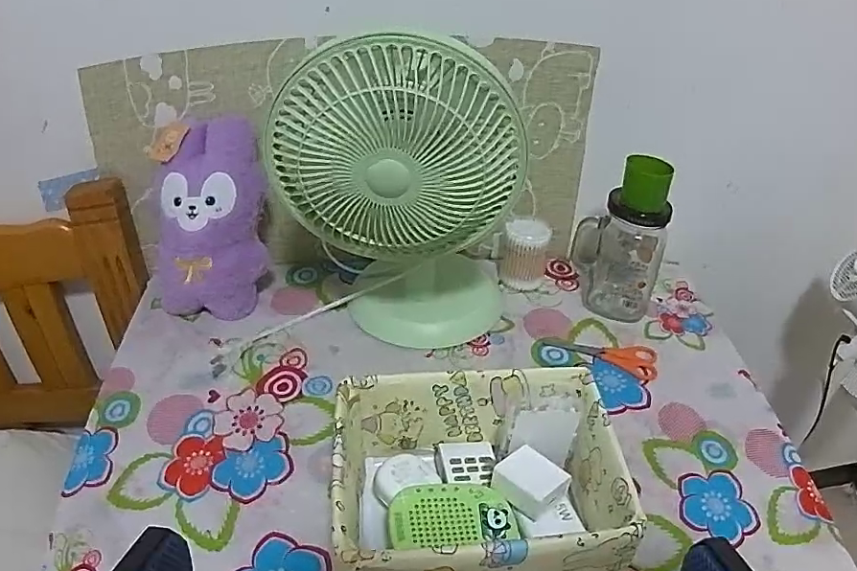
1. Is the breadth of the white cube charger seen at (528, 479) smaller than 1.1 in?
No.
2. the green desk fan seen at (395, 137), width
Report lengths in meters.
I'd say 0.212 m.
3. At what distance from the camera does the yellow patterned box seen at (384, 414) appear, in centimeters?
Close to 45.9 cm.
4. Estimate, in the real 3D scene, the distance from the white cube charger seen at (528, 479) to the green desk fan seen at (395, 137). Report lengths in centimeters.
Around 27.2 cm, point to point.
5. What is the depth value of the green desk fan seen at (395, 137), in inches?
Its depth is about 16.5 in.
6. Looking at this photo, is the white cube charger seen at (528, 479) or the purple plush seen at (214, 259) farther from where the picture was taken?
The purple plush is further.
